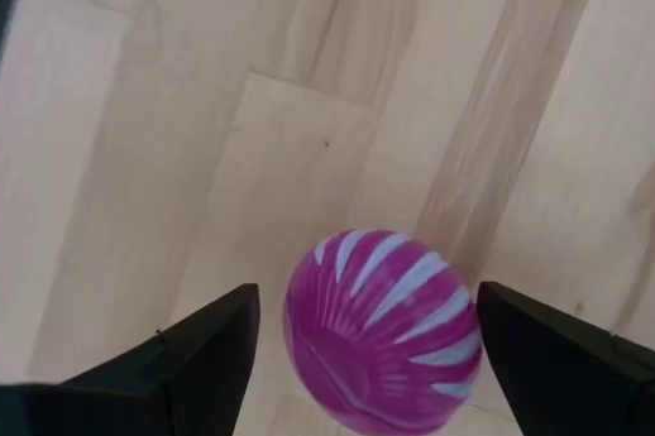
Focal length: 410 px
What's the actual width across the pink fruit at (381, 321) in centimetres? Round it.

5

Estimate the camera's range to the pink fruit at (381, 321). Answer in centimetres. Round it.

10

